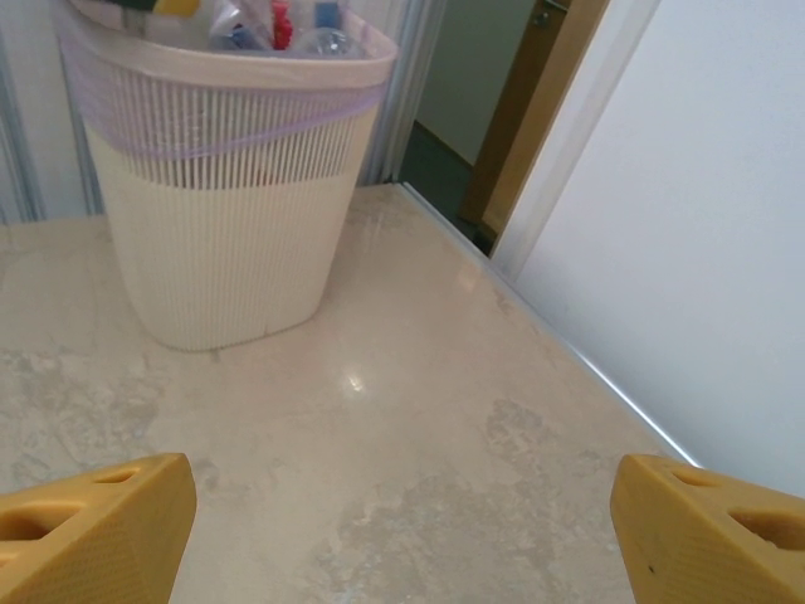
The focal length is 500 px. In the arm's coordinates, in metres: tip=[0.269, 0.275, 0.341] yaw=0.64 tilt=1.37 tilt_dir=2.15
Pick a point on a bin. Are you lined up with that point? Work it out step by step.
Bin: pixel (228, 156)
Where the gripper would land if lowered straight down: below the picture
Offset right in the picture ≈ -0.108 m
Offset up in the picture ≈ 0.296 m
Picture right, in the arm's axes = (cos(yaw), sin(yaw)) = (cos(0.64), sin(0.64)) = (0.802, 0.597)
Picture up, in the arm's axes = (-sin(yaw), cos(yaw)) = (-0.597, 0.802)
Move = offset right * picture right + offset up * picture up = -0.108 * (0.802, 0.597) + 0.296 * (-0.597, 0.802) = (-0.263, 0.173) m
Target = tip + move = (0.269, 0.275) + (-0.263, 0.173) = (0.006, 0.448) m
Distance to move = sqrt((-0.263)^2 + 0.173^2) = 0.315 m
Lined up (within 0.02 m)? 0.315 >= 0.02, so no
